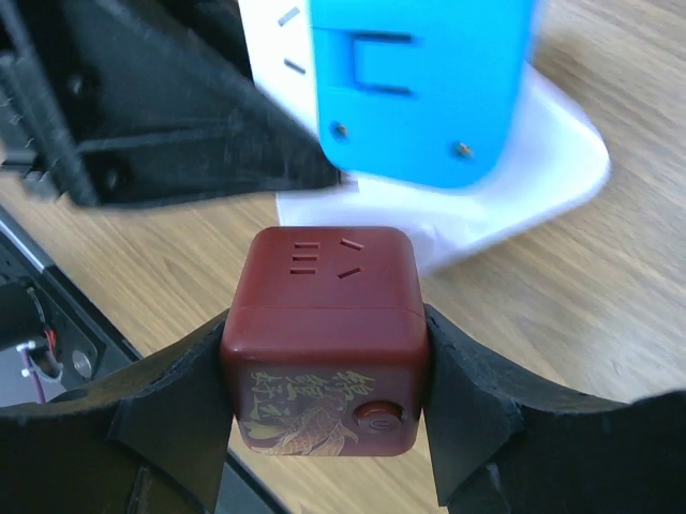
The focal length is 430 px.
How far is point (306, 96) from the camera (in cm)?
13.0
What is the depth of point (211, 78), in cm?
11.7
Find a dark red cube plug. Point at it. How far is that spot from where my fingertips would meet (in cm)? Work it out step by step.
Where the fingertips would meet: pixel (330, 314), depth ≈ 14.9 cm
Dark red cube plug: pixel (325, 342), depth ≈ 10.7 cm
Forward = object depth − fingertip depth = 10.7 − 14.9 = -4.2 cm
Right of the fingertips ≈ 0.0 cm
Down from the fingertips ≈ 0.2 cm
Total distance = √(forward² + right² + down²) = √((-4.2)² + 0.0² + 0.2²) = 4.2 cm
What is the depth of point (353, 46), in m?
0.10
